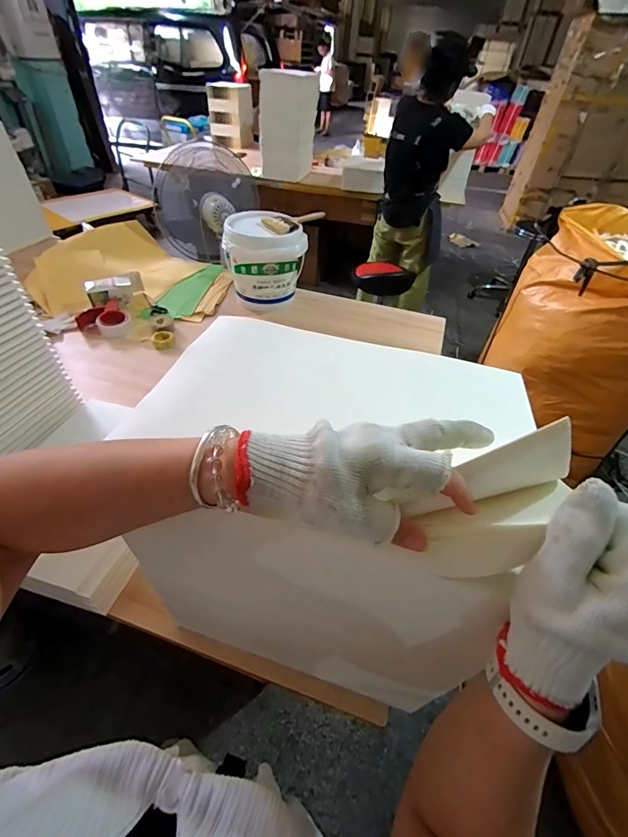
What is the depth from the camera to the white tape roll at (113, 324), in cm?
115.1
